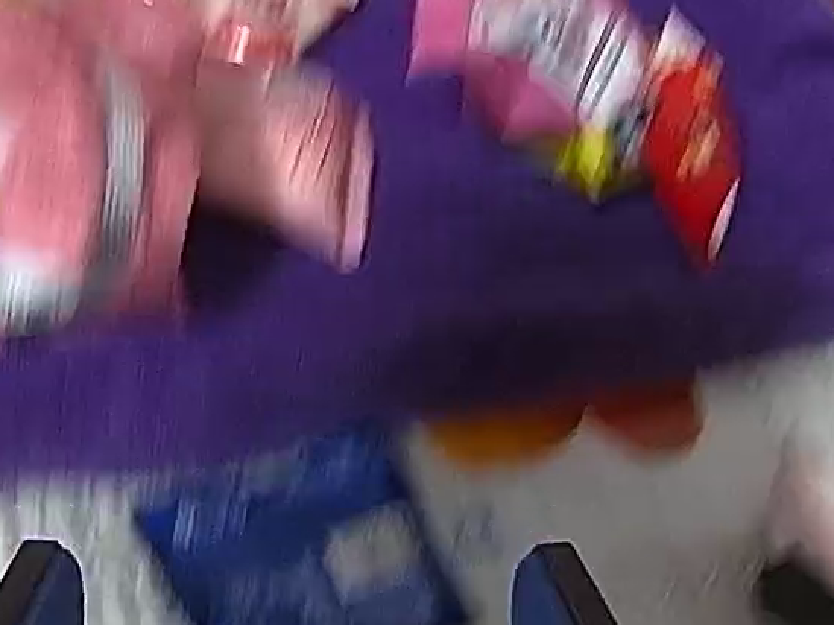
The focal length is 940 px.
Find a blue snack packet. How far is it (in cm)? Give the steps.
Pixel: (300, 560)
Edges: (187, 620), (417, 510)
Apparent size = √((417 − 187)² + (620 − 510)²) = 255 px
Physical size ≈ 5.6 cm
Depth = focal length × physical size ÷ apparent size = 940 × 5.6 ÷ 255 = 20.6 cm
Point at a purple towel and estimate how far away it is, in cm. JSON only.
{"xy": [511, 292], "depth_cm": 21.2}
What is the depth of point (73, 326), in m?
0.186
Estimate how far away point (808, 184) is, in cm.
26.7
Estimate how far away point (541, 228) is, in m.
0.269
